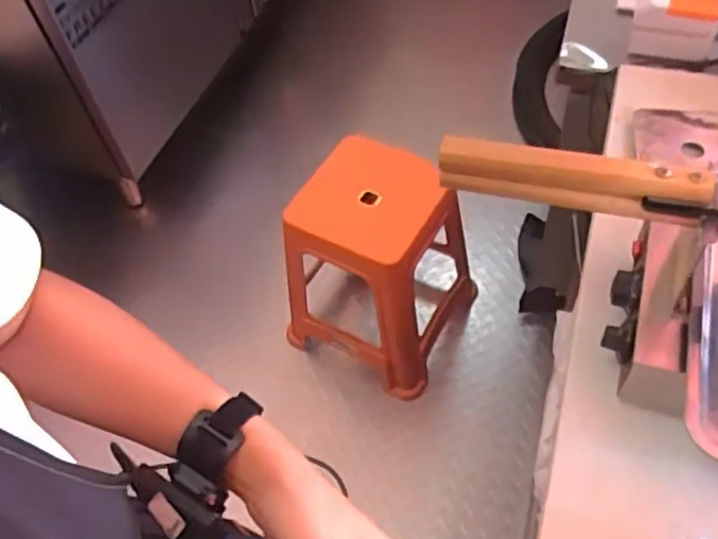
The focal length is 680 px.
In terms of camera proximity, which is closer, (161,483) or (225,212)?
(161,483)

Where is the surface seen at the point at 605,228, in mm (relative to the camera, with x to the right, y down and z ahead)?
(309, -51, 844)

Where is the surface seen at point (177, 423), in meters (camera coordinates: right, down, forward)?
(-0.118, 0.101, 0.448)

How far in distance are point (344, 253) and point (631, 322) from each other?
2.352 feet

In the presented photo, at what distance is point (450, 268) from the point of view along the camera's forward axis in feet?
5.74

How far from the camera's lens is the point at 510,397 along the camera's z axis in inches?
61.64

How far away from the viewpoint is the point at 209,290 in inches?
80.27

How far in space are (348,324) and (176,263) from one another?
653 mm

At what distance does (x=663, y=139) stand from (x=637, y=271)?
0.941 ft

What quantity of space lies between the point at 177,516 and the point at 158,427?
0.06 m

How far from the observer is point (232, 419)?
0.45 metres

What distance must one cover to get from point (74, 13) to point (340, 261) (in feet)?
2.63

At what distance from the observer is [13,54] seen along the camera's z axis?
5.215ft

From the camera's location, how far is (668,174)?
1.892ft

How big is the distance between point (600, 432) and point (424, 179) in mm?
752

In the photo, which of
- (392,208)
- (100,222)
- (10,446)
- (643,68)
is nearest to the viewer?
(10,446)

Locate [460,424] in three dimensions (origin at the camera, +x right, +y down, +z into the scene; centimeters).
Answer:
(23.4, 35.7, 155.4)

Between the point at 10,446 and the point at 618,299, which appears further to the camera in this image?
the point at 618,299

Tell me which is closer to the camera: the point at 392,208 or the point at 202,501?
the point at 202,501

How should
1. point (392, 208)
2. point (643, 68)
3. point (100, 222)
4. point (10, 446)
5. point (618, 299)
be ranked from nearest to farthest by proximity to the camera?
1. point (10, 446)
2. point (618, 299)
3. point (643, 68)
4. point (392, 208)
5. point (100, 222)

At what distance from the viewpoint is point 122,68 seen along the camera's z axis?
79.94 inches

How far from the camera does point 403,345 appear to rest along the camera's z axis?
1.47 m

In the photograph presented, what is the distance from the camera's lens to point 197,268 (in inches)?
82.17
